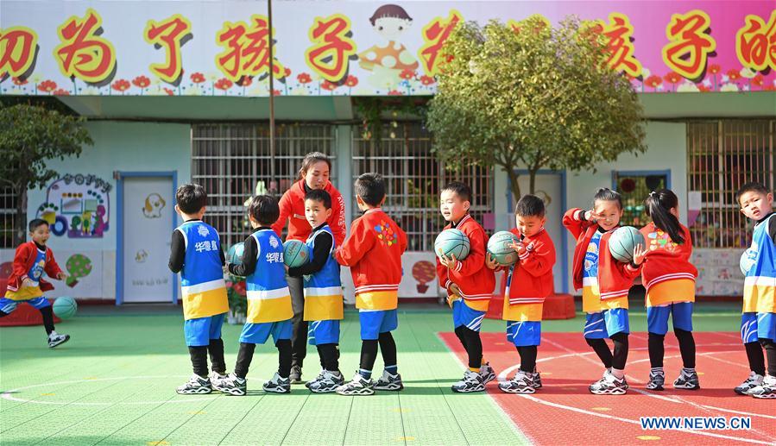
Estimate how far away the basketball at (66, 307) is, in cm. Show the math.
Edge pixels: (52, 307), (77, 307)
Physical size: about 31.0 cm
Apparent size = 77 - 52 = 25 px
Focal length: about 770 px
Depth = focal length * physical size / apparent size = 770 * 31.0 / 25 = 954.8 cm
